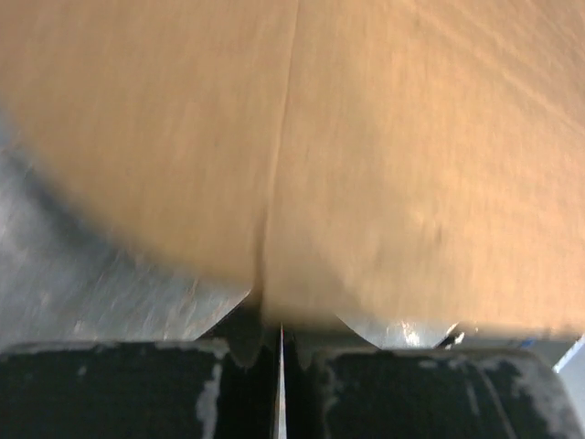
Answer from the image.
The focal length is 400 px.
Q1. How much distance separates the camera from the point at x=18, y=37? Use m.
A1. Looks like 0.10 m.

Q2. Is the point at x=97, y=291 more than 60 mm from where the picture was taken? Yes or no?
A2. yes

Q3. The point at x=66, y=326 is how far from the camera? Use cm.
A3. I'd say 13 cm.

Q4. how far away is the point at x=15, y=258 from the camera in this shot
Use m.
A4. Its depth is about 0.12 m.

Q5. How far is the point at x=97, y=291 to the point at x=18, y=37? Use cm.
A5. ~8 cm

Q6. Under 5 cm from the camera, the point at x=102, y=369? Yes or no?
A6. yes

